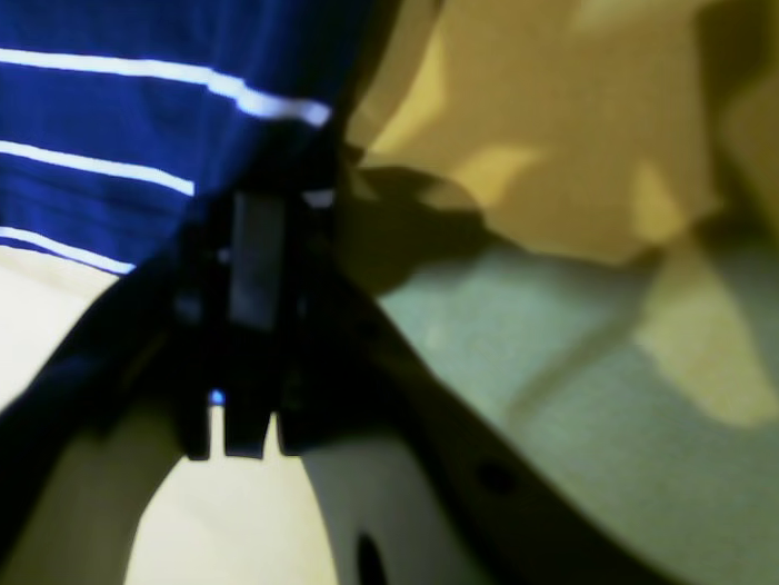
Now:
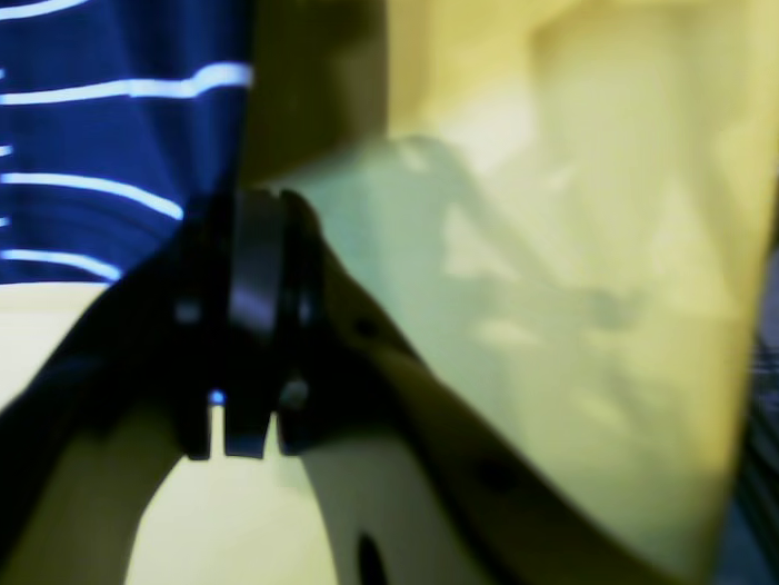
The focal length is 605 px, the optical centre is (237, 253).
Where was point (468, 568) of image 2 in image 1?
on the gripper
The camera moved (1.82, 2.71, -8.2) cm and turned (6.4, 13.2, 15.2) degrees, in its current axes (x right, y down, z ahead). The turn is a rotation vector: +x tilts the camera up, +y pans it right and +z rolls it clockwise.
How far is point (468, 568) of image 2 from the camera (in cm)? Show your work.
In image 1: it moves with the camera, so can't triangulate
Depth by eye: about 5.4 cm
